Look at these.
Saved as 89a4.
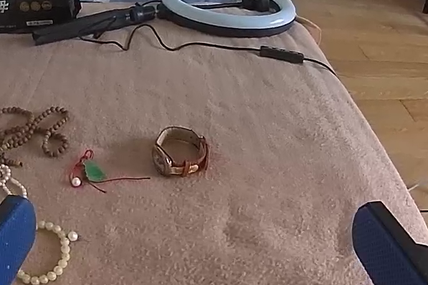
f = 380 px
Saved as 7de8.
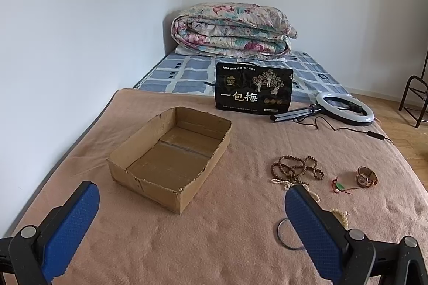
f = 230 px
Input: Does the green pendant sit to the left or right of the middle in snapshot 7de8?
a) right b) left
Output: a)
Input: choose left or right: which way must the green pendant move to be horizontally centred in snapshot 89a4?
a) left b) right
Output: b)
